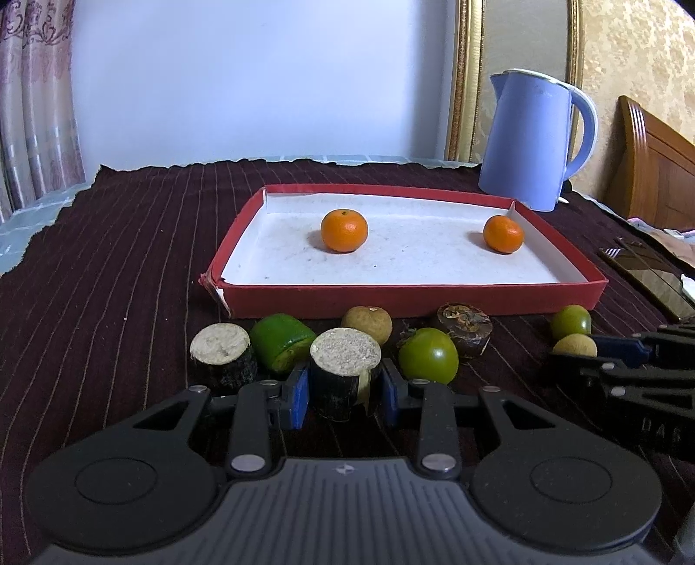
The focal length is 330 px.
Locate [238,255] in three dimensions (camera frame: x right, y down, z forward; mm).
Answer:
(-87, -28, 255)

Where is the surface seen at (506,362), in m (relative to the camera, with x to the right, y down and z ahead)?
(0.106, 0.048, 0.191)

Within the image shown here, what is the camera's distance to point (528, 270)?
28.9cm

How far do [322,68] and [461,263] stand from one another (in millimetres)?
754

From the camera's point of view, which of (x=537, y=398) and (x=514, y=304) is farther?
(x=514, y=304)

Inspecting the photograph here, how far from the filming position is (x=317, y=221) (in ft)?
1.145

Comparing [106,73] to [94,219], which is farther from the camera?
[106,73]

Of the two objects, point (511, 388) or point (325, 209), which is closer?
point (511, 388)

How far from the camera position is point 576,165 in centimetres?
44.2

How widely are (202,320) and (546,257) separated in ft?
1.116

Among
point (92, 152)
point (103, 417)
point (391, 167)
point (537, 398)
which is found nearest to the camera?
point (103, 417)

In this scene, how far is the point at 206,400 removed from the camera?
0.087 meters

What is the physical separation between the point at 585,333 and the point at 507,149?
15.15 inches

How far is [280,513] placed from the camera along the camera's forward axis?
0.046 metres

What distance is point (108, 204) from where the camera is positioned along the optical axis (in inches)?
16.12

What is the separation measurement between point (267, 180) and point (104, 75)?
0.856m

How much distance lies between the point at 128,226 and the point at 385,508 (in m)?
0.424

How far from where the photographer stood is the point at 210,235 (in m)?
0.320

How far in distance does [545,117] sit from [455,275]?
36.2cm

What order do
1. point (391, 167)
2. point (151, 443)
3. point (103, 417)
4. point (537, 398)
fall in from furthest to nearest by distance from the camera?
point (391, 167) → point (537, 398) → point (103, 417) → point (151, 443)

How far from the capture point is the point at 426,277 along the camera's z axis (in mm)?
270

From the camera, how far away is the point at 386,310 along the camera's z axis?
0.212m

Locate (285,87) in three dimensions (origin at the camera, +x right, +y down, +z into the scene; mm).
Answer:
(-164, -562, 767)
